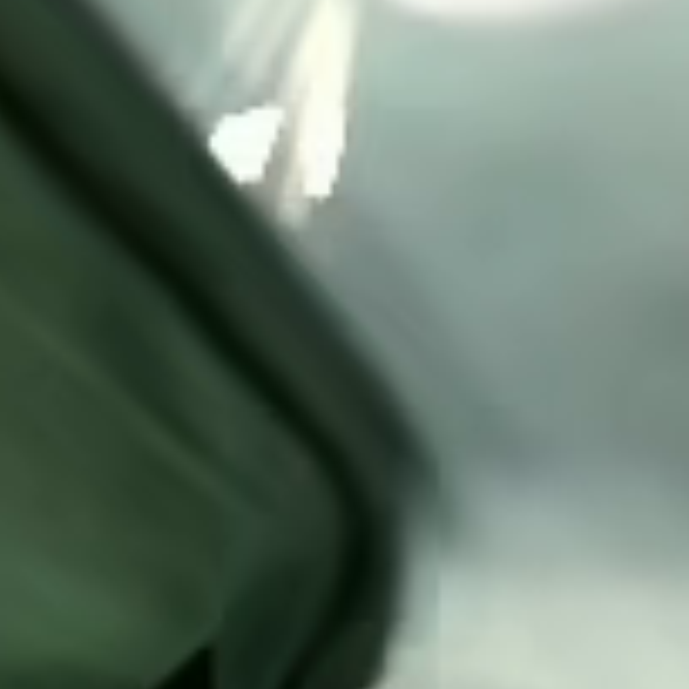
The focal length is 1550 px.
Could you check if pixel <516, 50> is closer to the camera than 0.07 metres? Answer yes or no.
No
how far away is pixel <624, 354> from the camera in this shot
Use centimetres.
13.6 centimetres
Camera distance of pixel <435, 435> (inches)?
6.1 inches
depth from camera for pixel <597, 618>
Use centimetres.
17.2 centimetres
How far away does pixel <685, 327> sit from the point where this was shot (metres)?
0.131 metres
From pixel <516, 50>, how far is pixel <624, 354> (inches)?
1.3 inches
